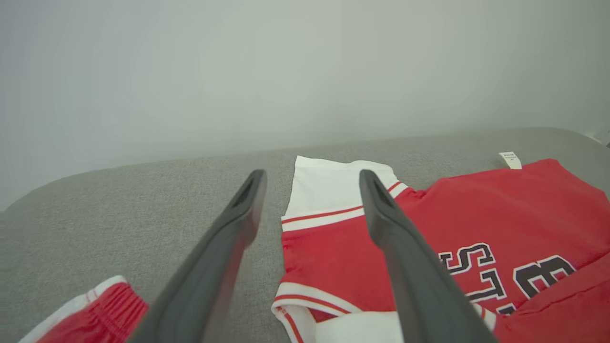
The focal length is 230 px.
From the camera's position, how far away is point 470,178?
0.249 meters

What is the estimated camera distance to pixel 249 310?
0.534 ft

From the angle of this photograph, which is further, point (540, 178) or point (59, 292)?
point (540, 178)

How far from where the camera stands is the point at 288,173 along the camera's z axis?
0.272m

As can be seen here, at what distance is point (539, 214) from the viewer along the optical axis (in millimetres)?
217

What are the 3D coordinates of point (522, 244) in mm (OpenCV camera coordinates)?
(191, 71, 198)

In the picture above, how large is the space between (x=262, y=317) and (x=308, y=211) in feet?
0.305

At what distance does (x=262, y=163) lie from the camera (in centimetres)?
29.0

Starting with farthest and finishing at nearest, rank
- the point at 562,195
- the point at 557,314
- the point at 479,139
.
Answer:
the point at 479,139 → the point at 562,195 → the point at 557,314

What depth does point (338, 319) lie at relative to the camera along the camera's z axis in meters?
0.155

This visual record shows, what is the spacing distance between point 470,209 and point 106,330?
0.286m

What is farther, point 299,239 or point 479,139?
point 479,139

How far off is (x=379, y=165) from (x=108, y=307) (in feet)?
0.853

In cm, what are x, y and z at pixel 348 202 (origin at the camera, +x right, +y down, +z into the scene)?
(4.3, 3.7, 23.0)

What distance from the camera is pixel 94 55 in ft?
0.934

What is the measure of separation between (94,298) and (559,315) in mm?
305

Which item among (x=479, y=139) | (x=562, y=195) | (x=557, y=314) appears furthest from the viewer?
(x=479, y=139)

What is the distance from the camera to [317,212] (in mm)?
220

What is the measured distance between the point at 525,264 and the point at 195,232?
0.926 feet

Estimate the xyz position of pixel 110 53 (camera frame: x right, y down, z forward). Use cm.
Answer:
(-24.8, -14.2, 29.0)

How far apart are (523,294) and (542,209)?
0.102 meters

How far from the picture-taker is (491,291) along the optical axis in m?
0.171

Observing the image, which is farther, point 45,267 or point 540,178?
point 540,178
